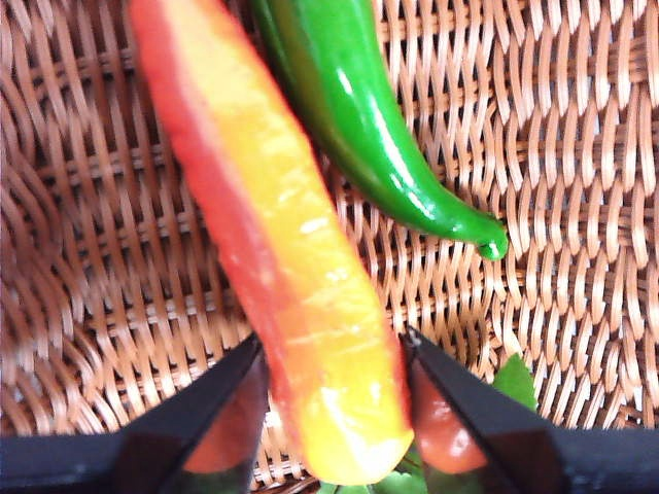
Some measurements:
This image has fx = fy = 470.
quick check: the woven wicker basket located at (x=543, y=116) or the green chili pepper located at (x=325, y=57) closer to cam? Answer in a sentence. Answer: The green chili pepper is nearer the lens.
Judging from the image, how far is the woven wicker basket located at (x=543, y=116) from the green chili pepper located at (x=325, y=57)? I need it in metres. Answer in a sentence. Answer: That's roughly 0.071 meters.
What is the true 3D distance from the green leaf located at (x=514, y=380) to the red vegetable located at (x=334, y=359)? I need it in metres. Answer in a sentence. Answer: I get 0.091 meters.
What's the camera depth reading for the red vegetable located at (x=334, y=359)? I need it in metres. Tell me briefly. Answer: 0.100 meters from the camera.
